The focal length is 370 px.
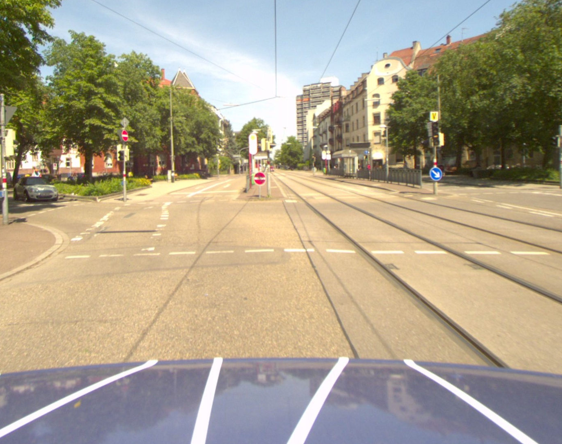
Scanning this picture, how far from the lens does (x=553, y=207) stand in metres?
14.8

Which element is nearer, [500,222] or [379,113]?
[500,222]

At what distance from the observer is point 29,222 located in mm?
12204

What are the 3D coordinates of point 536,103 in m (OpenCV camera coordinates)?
(14.45, -7.08, 23.75)

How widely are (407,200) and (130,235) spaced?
1285 cm

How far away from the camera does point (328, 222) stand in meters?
11.3

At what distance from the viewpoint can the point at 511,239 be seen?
29.9 feet

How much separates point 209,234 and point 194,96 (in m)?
58.4

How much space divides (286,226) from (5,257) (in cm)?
676

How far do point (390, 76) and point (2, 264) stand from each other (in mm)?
69720

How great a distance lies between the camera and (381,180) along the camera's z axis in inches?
1159

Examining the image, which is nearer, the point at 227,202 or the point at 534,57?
the point at 227,202

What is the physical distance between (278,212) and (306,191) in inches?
440

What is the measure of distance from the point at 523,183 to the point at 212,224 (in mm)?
23943

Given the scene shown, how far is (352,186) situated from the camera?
2900 centimetres

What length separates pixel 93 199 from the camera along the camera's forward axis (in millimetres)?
18955

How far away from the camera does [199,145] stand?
5061cm

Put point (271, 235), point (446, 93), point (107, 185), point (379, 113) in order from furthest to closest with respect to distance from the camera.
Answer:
point (379, 113) → point (446, 93) → point (107, 185) → point (271, 235)

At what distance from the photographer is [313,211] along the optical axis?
14080mm

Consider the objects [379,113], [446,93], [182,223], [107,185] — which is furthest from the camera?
[379,113]

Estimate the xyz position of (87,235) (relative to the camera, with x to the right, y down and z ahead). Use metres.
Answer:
(-5.45, 0.39, 9.71)

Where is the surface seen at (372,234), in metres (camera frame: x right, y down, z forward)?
(2.07, 0.24, 9.54)

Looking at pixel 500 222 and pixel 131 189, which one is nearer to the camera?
pixel 500 222
